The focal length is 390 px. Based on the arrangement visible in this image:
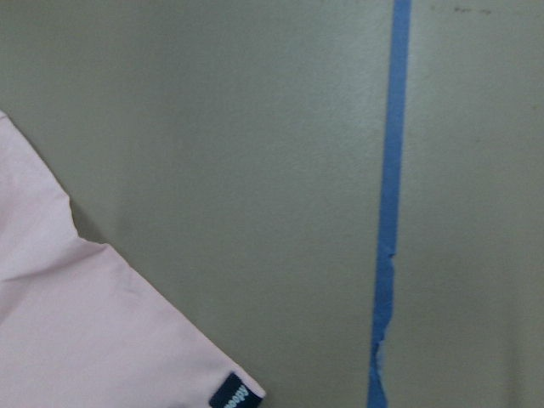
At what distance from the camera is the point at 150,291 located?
0.681ft

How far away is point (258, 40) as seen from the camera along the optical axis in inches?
9.14

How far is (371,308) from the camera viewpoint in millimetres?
204

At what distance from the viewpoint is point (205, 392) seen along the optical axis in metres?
0.20

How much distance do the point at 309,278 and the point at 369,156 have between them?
0.07 metres

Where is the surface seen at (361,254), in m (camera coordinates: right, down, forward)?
(0.047, 0.028, 0.209)

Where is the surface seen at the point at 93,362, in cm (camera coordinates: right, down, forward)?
(-9.2, 8.2, 20.2)

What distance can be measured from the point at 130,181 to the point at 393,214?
0.479ft

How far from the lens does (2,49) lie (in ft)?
0.77

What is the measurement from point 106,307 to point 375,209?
15.2cm

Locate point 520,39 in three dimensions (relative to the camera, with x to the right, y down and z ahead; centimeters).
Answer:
(14.5, -9.5, 22.9)

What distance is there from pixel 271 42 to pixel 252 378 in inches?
7.34

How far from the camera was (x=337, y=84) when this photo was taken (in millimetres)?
226

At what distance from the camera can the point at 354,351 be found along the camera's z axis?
0.20 meters

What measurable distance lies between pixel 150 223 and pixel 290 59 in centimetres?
12.3

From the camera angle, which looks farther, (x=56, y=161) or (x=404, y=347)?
(x=56, y=161)

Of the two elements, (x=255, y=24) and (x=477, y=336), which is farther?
(x=255, y=24)

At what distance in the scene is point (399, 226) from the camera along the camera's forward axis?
21.1 centimetres

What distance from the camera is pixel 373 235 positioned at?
21.1 centimetres

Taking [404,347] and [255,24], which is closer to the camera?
[404,347]

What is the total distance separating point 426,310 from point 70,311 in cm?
18.6
